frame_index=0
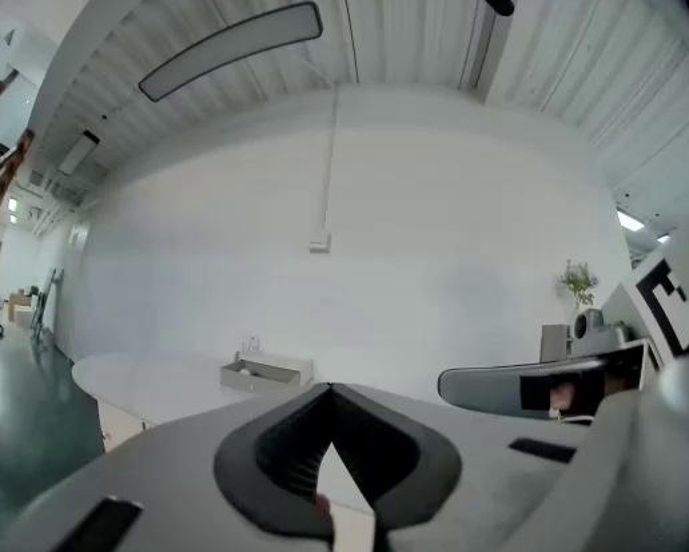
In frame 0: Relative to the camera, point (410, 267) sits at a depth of 802 millimeters.
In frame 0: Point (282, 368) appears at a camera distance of 642 millimeters.
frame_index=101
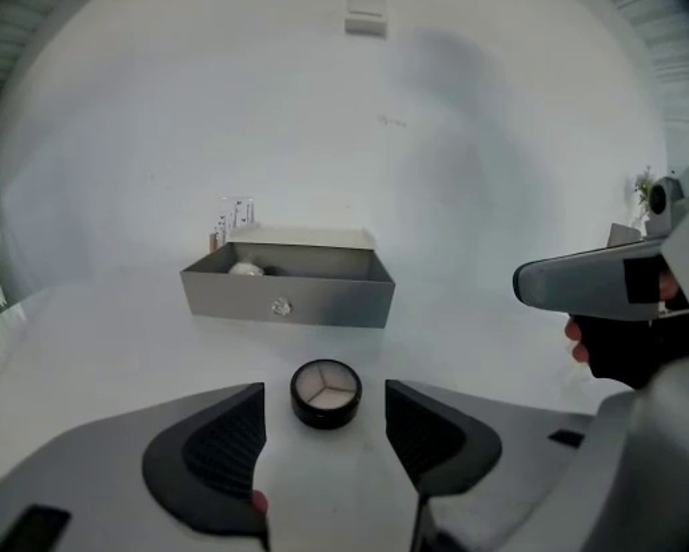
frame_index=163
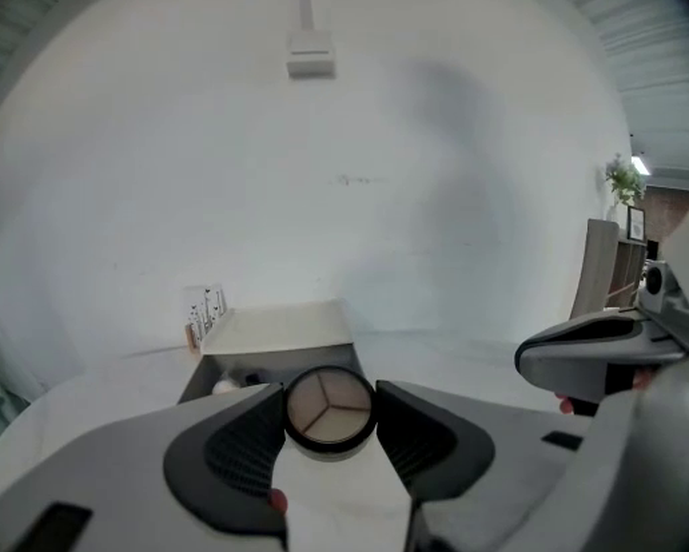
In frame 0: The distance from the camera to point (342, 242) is 863 millimeters.
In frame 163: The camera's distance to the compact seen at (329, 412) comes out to 86 millimeters.
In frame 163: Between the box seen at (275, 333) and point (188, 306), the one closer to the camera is the box seen at (275, 333).
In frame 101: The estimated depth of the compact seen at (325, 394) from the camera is 117 millimeters.
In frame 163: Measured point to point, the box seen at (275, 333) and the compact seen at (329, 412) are 252 millimeters apart.
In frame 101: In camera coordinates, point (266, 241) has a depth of 303 millimeters.
